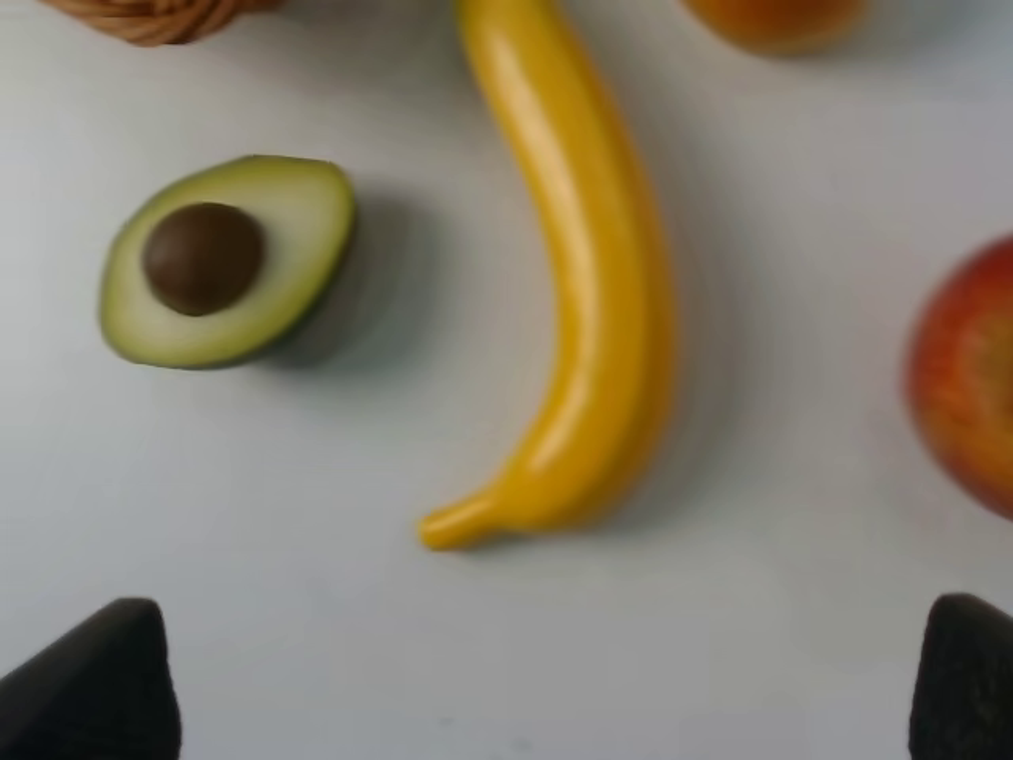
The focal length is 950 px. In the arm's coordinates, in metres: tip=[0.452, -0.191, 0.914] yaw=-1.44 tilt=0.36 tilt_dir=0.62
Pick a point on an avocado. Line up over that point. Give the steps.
Avocado: at (231, 262)
Spot straight below the gripper: (616, 449)
Gap right in the picture ~ -0.119 m
Gap up in the picture ~ 0.056 m
Picture right, in the arm's axes = (cos(yaw), sin(yaw)) = (cos(-1.44), sin(-1.44)) = (0.130, -0.991)
Picture up, in the arm's axes = (-sin(yaw), cos(yaw)) = (0.991, 0.130)
Move = gap right * picture right + gap up * picture up = -0.119 * (0.130, -0.991) + 0.056 * (0.991, 0.130) = (0.040, 0.125) m
Target = tip + move = (0.452, -0.191) + (0.040, 0.125) = (0.492, -0.066) m
Length of the move = sqrt(0.040**2 + 0.125**2) = 0.131 m
Lined up to begin with (within 0.02 m)? 0.131 >= 0.02, so no
